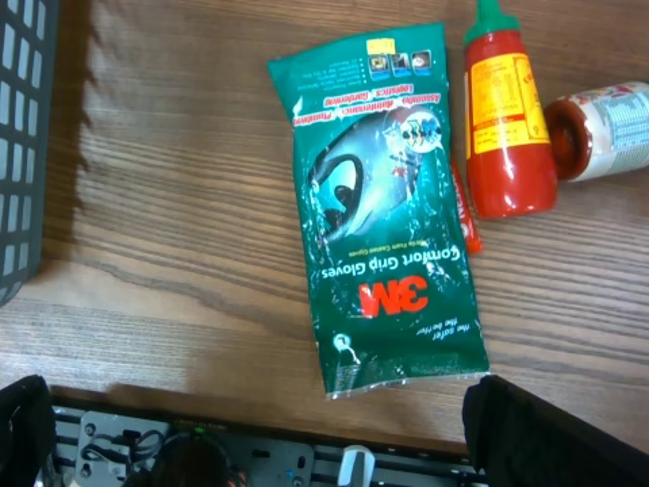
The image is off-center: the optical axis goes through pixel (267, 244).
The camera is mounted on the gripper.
Operator: With the camera at the origin and axes x right, y down, z forward, what are the coordinates of the packet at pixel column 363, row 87 in meters?
Robot: (0.075, -0.121, 0.339)
Operator: Where in 3D space is the bottle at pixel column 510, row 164, relative to the camera? Use the camera axes x right, y down, z forward and give the answer in meters.
Robot: (0.180, -0.059, 0.322)
